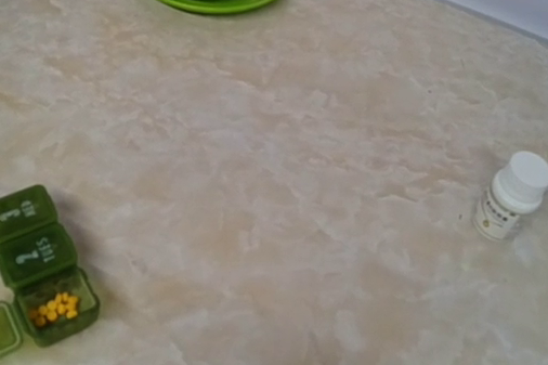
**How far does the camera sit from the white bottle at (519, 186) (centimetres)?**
30.9 centimetres

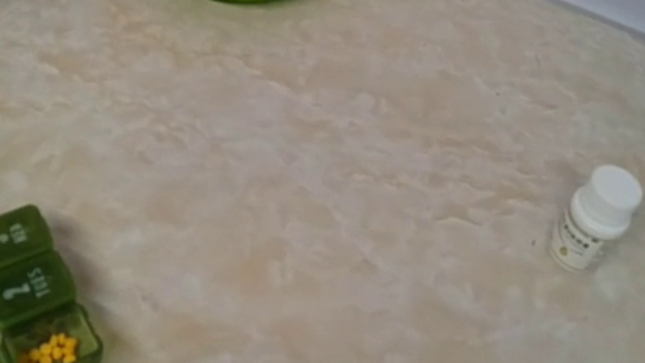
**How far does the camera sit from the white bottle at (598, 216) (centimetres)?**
32.3 centimetres

